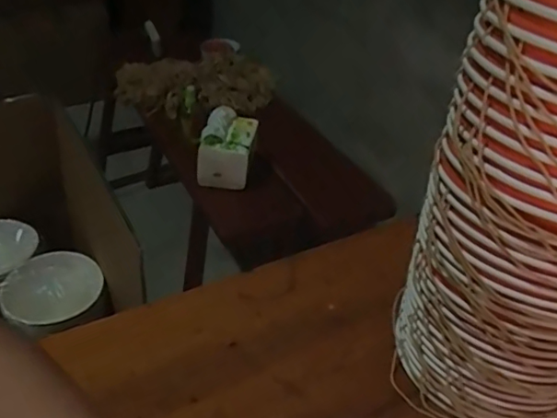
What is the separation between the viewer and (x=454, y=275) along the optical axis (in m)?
0.395

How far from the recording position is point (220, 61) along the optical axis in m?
1.294

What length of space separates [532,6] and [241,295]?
1.170ft

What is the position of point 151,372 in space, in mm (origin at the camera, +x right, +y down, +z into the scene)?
(-109, 140, 471)

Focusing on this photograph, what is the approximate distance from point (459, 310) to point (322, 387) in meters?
0.141

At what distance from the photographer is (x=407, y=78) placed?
1421 millimetres

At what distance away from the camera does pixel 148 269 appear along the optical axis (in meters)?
1.217

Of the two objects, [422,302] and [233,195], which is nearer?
[422,302]

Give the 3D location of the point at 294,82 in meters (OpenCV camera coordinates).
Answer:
(0.037, -0.308, 1.360)

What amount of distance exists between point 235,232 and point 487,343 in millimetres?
682

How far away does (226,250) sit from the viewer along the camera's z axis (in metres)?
1.061

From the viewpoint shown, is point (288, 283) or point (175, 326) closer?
point (175, 326)

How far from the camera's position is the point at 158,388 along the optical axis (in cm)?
45.8

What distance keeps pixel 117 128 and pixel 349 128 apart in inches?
26.64

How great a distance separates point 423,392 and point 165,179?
4.638 ft

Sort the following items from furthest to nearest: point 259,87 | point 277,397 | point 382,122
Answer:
point 382,122
point 259,87
point 277,397

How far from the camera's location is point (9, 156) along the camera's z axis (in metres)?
0.959

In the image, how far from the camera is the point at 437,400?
454mm

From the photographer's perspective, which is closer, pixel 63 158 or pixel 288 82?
pixel 63 158

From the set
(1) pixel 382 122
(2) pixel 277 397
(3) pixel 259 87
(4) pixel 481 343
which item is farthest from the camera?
(1) pixel 382 122

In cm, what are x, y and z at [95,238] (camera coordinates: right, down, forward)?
(-39.4, 6.4, 118.0)

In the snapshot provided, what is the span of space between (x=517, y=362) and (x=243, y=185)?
2.277 ft

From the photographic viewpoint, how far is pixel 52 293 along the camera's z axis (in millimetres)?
873
